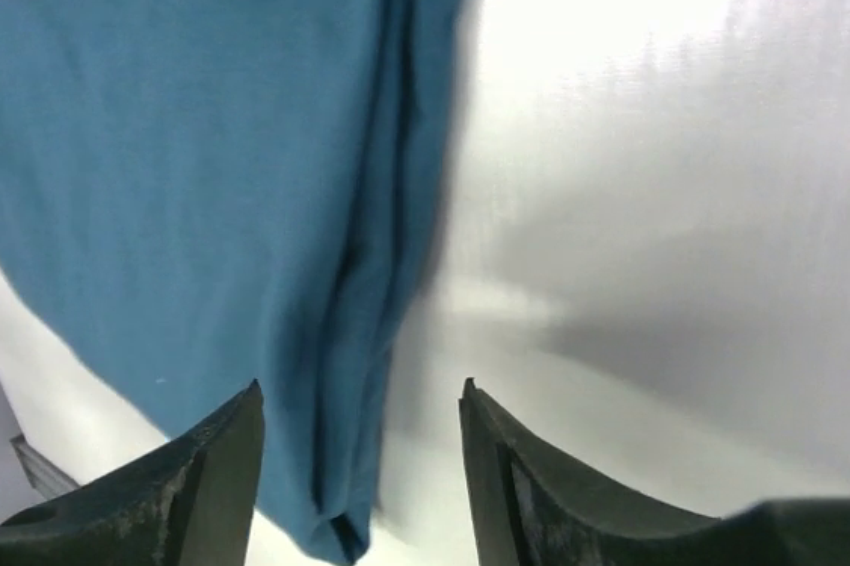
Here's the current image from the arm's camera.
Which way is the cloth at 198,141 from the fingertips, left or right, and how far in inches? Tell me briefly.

2.1 in to the left.

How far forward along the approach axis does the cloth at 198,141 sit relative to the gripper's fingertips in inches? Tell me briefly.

Looks like 3.4 in.

